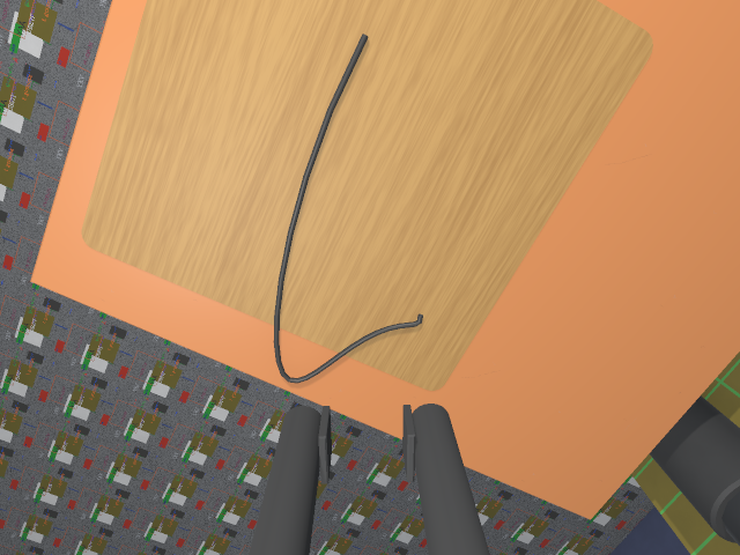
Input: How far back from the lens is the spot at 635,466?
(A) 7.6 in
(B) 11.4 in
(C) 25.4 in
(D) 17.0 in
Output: (D) 17.0 in
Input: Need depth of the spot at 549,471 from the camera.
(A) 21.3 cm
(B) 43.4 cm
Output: (B) 43.4 cm
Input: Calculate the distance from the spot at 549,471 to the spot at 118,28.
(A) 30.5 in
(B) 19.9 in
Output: (B) 19.9 in
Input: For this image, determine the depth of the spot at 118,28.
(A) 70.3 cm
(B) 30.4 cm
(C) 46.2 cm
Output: (B) 30.4 cm
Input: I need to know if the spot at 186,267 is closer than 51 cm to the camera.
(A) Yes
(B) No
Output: (A) Yes
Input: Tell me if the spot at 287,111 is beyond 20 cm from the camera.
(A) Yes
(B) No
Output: (A) Yes
